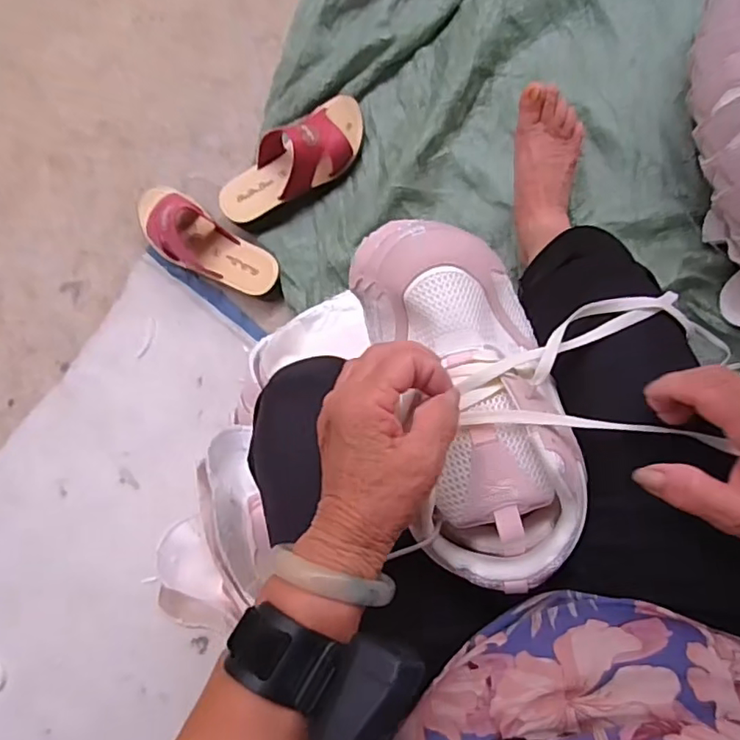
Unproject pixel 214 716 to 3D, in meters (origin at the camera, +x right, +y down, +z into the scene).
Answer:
(-0.072, 0.165, 0.259)

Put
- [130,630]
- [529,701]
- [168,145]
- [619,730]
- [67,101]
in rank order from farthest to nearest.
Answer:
[67,101] → [168,145] → [130,630] → [529,701] → [619,730]

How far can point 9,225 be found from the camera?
3.227 feet

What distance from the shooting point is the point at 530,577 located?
0.335 metres

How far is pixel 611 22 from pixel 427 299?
27.09 inches

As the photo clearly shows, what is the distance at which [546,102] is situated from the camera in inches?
27.63

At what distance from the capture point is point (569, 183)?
729 mm

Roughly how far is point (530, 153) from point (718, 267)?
0.920 feet

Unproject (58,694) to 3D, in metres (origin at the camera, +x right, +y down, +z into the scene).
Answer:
(-0.434, 0.469, 0.826)

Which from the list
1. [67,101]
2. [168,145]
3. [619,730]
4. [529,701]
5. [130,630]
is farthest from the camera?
[67,101]

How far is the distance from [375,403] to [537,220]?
1.594ft

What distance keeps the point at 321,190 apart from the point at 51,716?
0.835 metres

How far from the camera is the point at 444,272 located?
378mm

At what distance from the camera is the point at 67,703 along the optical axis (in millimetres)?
820

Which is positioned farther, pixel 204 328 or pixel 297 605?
pixel 204 328

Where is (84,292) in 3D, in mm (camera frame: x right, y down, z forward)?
(-392, -95, 937)

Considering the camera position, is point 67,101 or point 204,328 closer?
point 204,328

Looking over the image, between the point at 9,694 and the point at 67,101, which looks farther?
the point at 67,101

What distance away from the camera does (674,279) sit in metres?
0.690

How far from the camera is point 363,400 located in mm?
288

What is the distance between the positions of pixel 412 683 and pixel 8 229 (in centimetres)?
97.1

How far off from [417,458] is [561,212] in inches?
21.16

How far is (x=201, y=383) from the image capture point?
845mm
